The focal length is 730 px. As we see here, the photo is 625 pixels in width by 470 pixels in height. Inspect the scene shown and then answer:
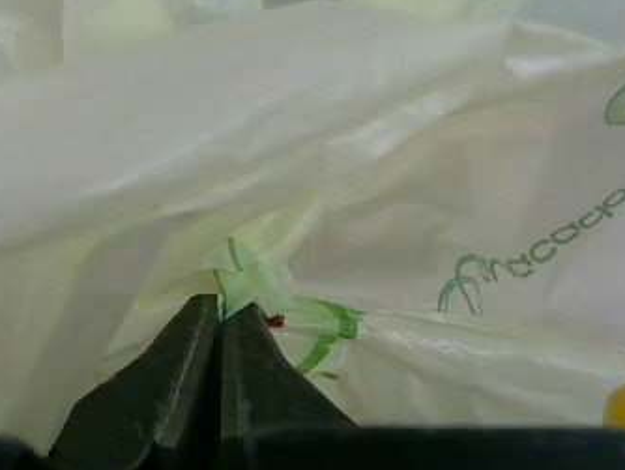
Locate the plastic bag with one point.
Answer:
(408, 126)

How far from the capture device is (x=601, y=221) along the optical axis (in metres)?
0.23

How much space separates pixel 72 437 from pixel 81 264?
7.6cm

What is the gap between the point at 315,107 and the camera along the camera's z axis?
149 millimetres

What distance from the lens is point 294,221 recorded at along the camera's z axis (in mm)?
158

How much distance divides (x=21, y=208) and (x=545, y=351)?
14.2cm

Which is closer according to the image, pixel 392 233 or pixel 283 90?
pixel 283 90

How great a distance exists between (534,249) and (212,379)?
14.2cm

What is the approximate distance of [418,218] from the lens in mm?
205

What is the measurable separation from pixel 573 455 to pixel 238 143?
11.5 centimetres

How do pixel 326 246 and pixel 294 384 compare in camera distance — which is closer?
pixel 294 384

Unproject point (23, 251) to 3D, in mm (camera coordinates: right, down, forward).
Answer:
(-57, 3, 141)

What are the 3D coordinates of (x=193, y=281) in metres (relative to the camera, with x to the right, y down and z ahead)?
(-0.024, 0.010, 0.148)

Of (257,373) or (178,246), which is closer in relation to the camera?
(257,373)

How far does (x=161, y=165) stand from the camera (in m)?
0.14

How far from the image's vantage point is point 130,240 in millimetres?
146

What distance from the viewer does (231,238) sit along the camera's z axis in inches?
5.94

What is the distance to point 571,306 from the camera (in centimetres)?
22.5
